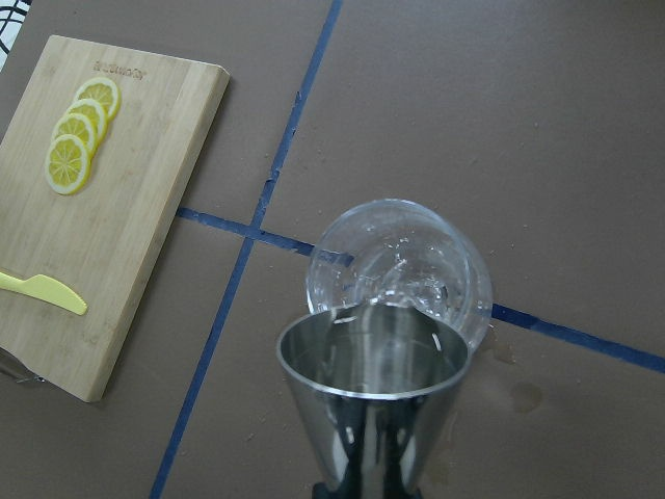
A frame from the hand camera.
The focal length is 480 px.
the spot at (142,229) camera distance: 44.6 cm
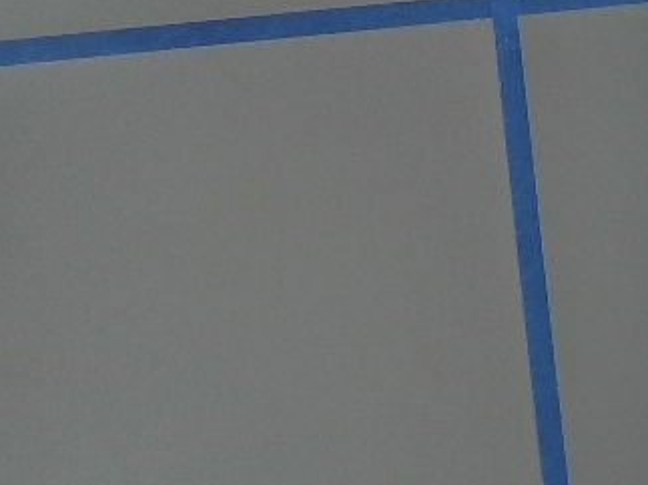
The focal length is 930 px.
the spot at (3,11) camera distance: 37.8 cm
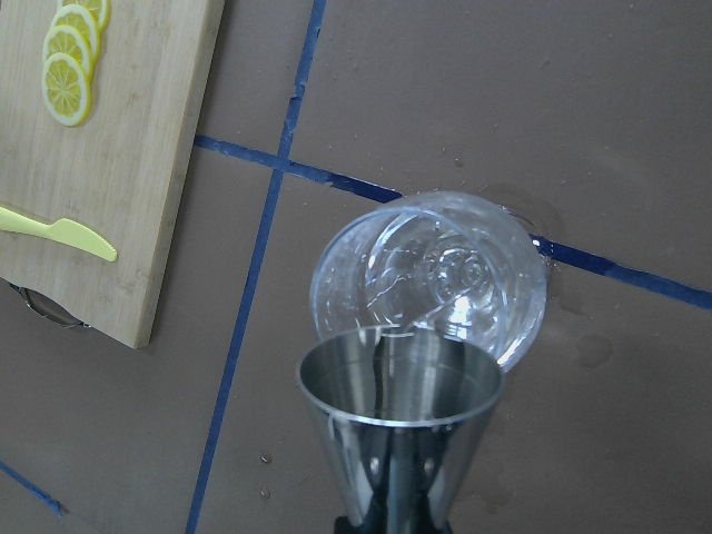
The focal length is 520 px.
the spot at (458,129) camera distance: 34.1 cm
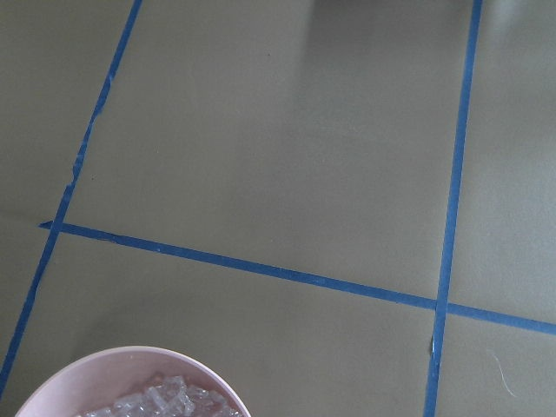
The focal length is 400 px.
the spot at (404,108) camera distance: 44.4 cm
